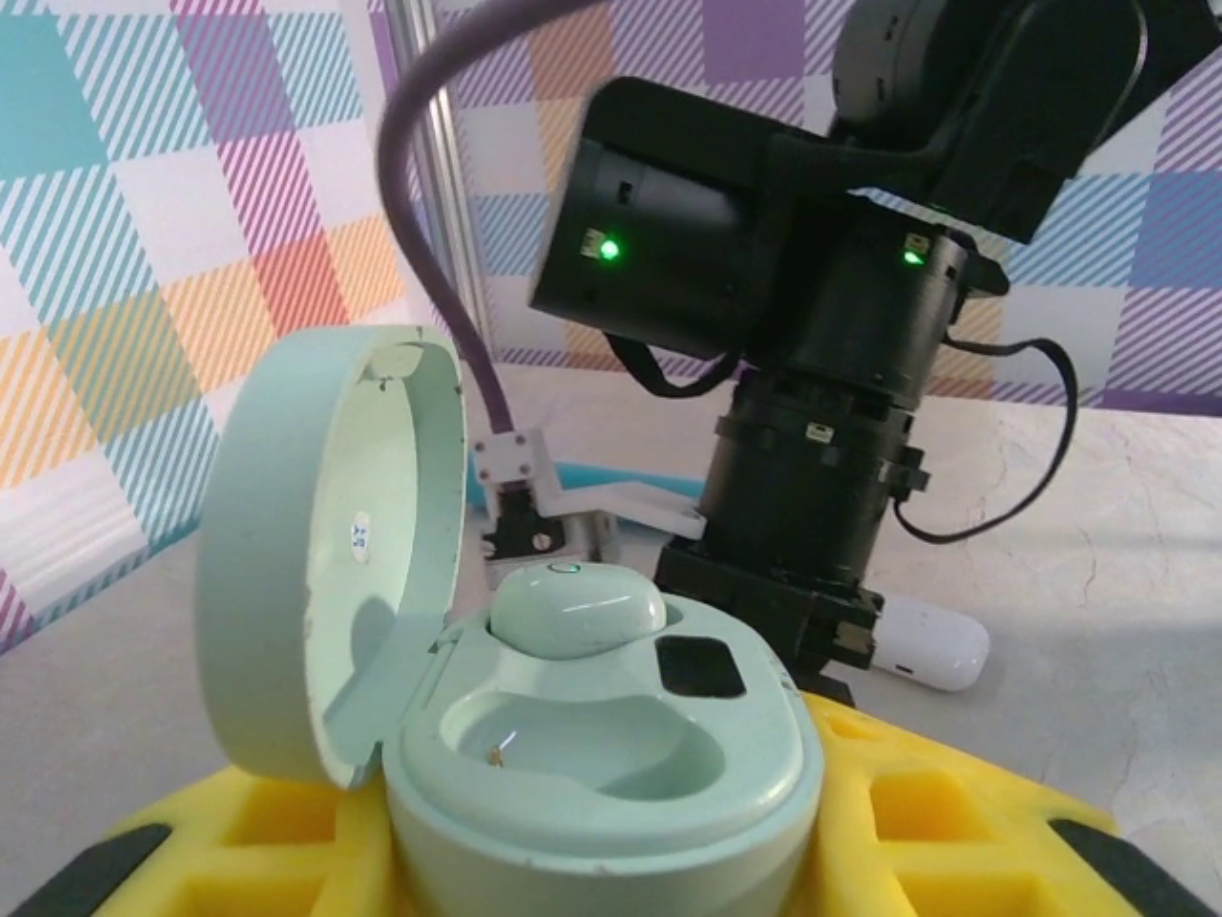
To move the earbud @ (558, 612) onto the spot of the lid @ (294, 621) by the shortest path, which way does it go in the image, left or right? left
Does the lid @ (294, 621) come after or before the image centre in a right-to-left scan? after
If the two were slid sideways, each keeping its distance from the camera, until they overlapped in the picture, which of the earbud @ (558, 612) or the lid @ (294, 621) would be partly hidden? the earbud
